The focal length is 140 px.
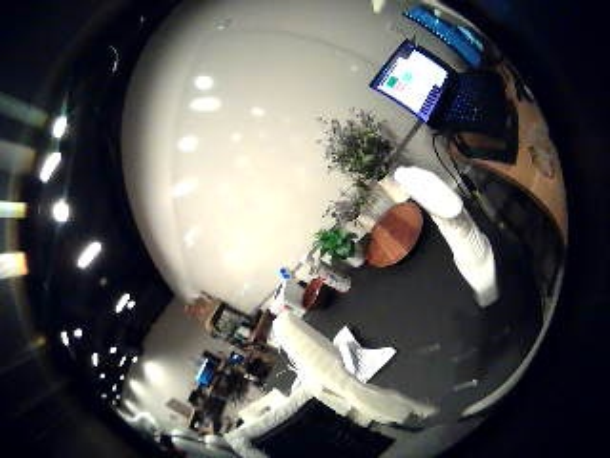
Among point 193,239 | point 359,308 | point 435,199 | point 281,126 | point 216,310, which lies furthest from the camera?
point 216,310

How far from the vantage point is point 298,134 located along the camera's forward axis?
58.2 cm

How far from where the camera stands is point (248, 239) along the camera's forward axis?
103.8 centimetres

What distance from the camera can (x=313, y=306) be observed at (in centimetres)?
59.5

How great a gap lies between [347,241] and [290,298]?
0.526m

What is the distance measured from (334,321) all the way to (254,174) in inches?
32.04

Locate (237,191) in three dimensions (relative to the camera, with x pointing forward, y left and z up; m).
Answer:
(0.840, 0.413, 0.216)

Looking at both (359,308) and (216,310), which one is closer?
(359,308)

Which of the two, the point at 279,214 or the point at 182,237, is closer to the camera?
the point at 279,214

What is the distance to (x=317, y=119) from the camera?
52.3 centimetres

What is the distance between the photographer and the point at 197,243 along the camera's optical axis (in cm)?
132.6

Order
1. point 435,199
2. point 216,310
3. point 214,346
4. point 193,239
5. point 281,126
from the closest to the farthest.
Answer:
point 435,199
point 281,126
point 193,239
point 216,310
point 214,346

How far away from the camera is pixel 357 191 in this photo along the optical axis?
2.086ft

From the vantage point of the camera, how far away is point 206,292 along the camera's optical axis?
2.184 m

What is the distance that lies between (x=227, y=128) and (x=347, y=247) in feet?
2.761

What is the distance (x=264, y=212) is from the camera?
2.850ft

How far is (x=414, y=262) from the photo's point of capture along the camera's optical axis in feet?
1.143

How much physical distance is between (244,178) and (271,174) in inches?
7.07

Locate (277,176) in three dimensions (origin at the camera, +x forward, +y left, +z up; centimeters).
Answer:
(72.1, 13.7, 25.8)

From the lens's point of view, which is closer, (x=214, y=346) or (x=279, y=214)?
(x=279, y=214)

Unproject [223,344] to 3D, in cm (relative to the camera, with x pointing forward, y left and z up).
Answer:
(398.3, 299.1, -442.1)

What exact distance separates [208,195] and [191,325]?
6322mm

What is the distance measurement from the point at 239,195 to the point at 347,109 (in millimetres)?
749
